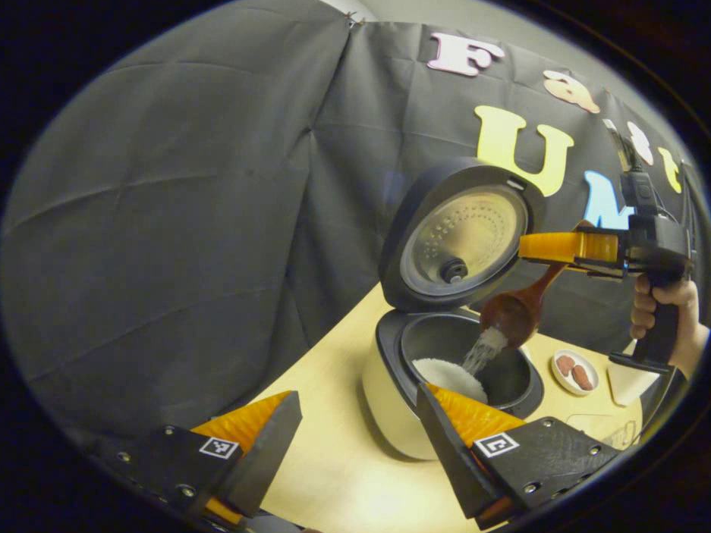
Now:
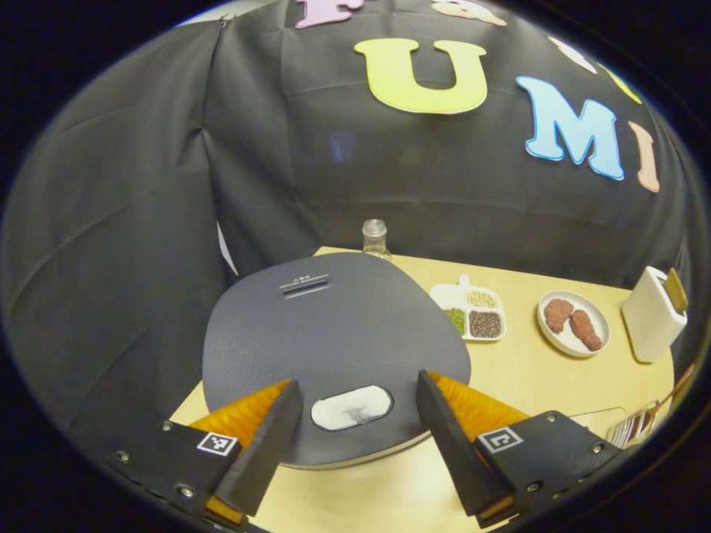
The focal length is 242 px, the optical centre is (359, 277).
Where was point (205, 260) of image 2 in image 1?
[272, 259]
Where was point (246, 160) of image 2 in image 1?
[344, 179]
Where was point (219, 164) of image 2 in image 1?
[315, 170]
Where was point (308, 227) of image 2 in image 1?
[378, 259]
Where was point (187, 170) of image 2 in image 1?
[286, 167]
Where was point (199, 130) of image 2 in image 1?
[309, 131]
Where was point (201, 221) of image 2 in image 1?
[285, 219]
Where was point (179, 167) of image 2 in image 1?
[280, 160]
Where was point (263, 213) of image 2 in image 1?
[340, 232]
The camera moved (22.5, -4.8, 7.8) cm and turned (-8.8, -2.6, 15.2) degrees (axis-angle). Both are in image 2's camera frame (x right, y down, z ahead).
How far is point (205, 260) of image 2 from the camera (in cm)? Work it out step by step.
In image 1: (272, 259)
Lens distortion: too large to triangulate
Depth by eye ≈ 69.2 cm
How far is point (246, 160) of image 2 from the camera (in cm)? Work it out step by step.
In image 1: (344, 179)
Lens distortion: too large to triangulate
Depth by eye ≈ 61.6 cm
